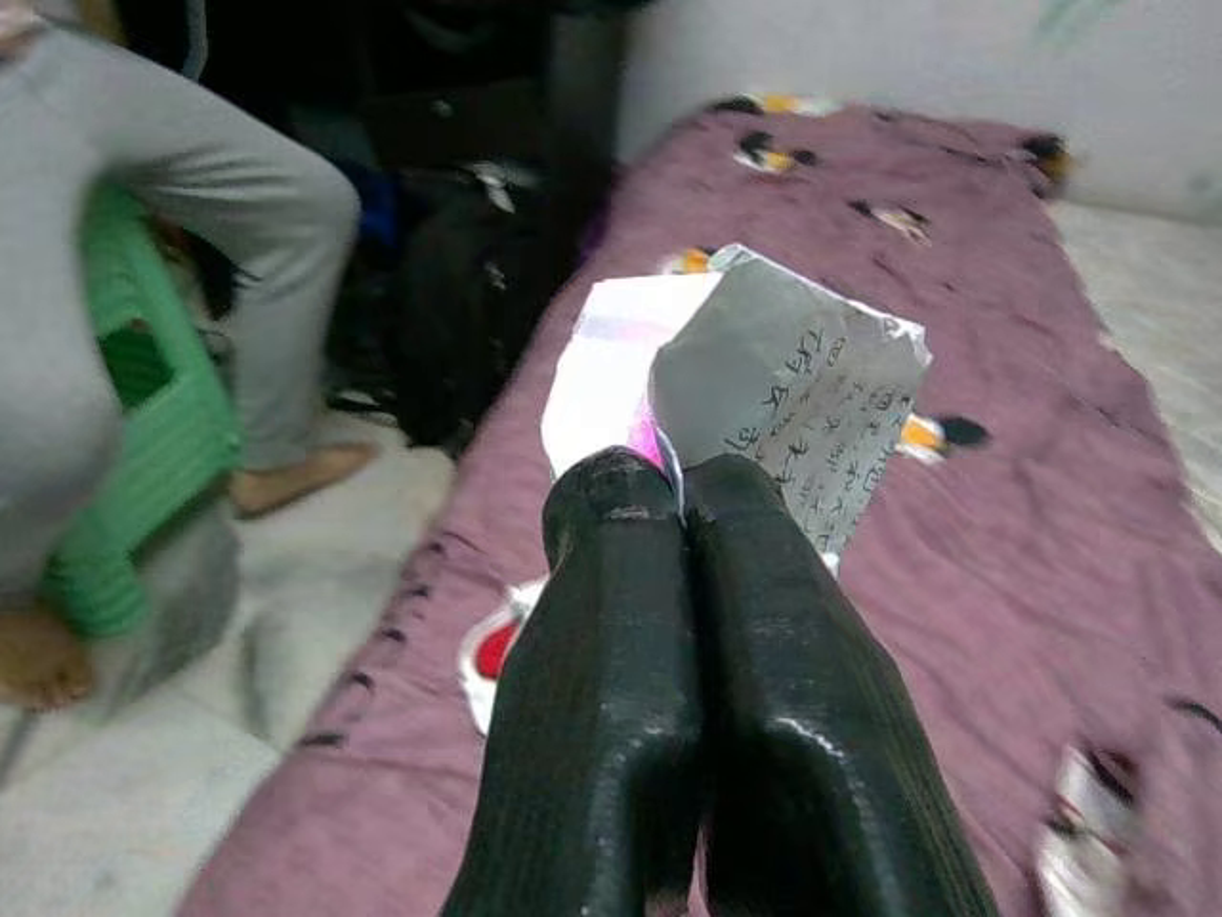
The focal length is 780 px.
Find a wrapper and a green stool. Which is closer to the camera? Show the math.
Wrapper: pixel (764, 392), depth: about 12.2 cm
Green stool: pixel (144, 461), depth: about 90.7 cm
Compare the depths: 12.2 < 90.7
Closer: wrapper
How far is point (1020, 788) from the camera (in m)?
0.426
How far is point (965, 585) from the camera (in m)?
0.561
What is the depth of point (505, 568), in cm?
54.7
